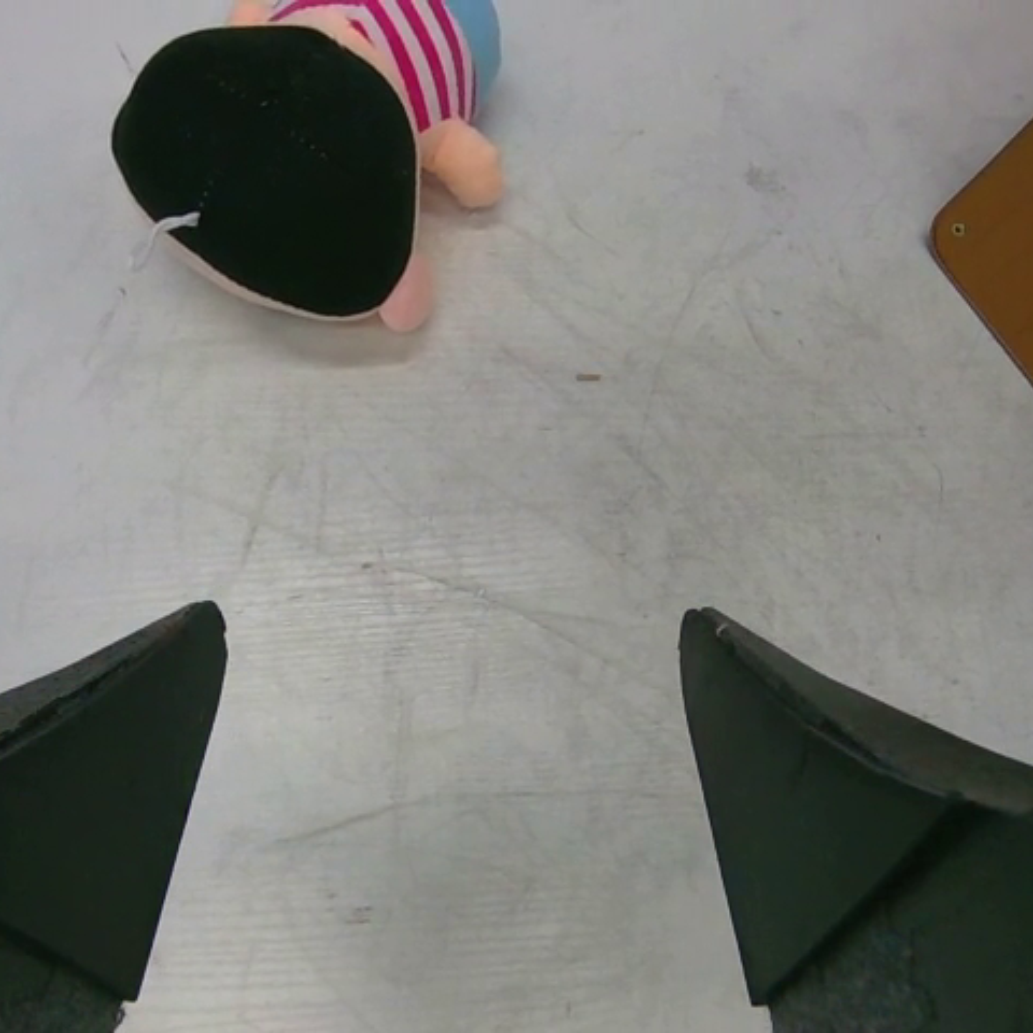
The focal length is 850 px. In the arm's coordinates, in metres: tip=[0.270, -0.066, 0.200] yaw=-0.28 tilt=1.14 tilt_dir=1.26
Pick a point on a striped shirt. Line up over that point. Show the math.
Striped shirt: pixel (414, 33)
Where the gripper would land: (442, 688)
Error right in the image ≈ -0.017 m
Error up in the image ≈ 0.234 m
Image right, in the arm's axes = (cos(yaw), sin(yaw)) = (cos(-0.28), sin(-0.28)) = (0.961, -0.276)
Image up, in the arm's axes = (-sin(yaw), cos(yaw)) = (0.276, 0.961)
Move = error right · image right + error up · image up = -0.017 · (0.961, -0.276) + 0.234 · (0.276, 0.961) = (0.048, 0.230) m
New position = tip + move = (0.270, -0.066) + (0.048, 0.230) = (0.318, 0.164) m
Distance to move = √(0.048² + 0.230²) = 0.235 m
Lined up before moving (within 0.02 m)? 0.235 ≥ 0.02, so no
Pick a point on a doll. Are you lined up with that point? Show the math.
Doll: pixel (276, 138)
Where the gripper would land: (442, 688)
Error right in the image ≈ -0.059 m
Error up in the image ≈ 0.170 m
Image right, in the arm's axes = (cos(yaw), sin(yaw)) = (cos(-0.28), sin(-0.28)) = (0.961, -0.276)
Image up, in the arm's axes = (-sin(yaw), cos(yaw)) = (0.276, 0.961)
Move = error right · image right + error up · image up = -0.059 · (0.961, -0.276) + 0.170 · (0.276, 0.961) = (-0.010, 0.180) m
New position = tip + move = (0.270, -0.066) + (-0.010, 0.180) = (0.260, 0.114) m
Distance to move = √((-0.010)² + 0.180²) = 0.180 m
Lined up (within 0.02 m)? 0.180 ≥ 0.02, so no
